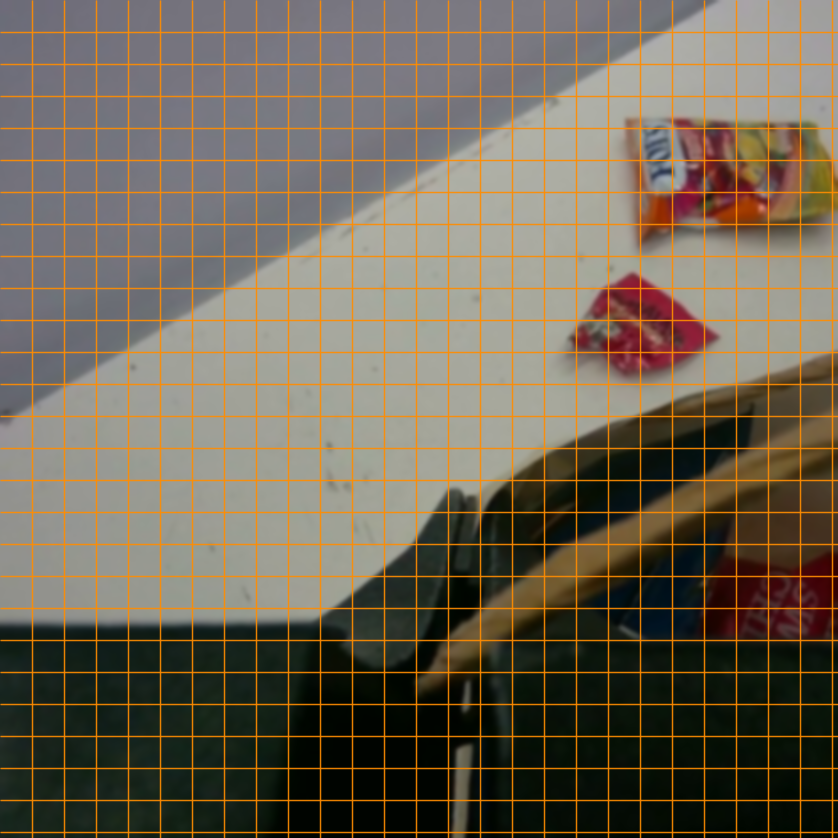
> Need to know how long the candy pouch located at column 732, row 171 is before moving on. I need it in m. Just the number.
0.155
